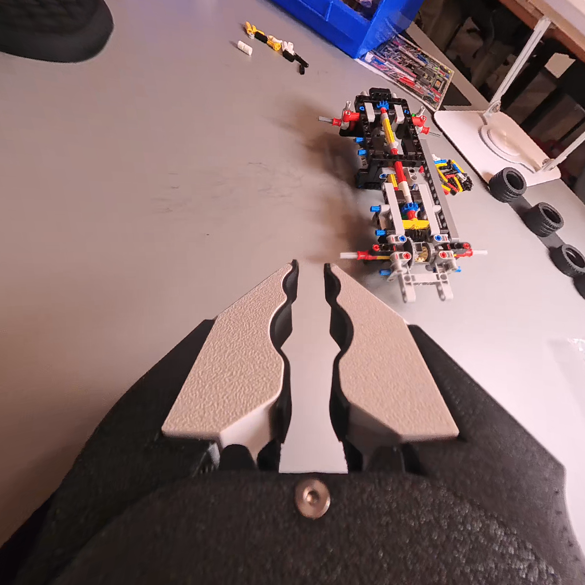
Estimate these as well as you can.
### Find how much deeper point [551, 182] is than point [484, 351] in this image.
7.9 in

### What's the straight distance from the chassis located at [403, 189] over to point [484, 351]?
6.5 in

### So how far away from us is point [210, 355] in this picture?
3.3 in

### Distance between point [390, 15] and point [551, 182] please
14.6 in

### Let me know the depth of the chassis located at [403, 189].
9.3 in

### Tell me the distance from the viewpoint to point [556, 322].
11.9 in

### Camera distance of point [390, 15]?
17.1 in

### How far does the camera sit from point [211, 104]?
12.2 in

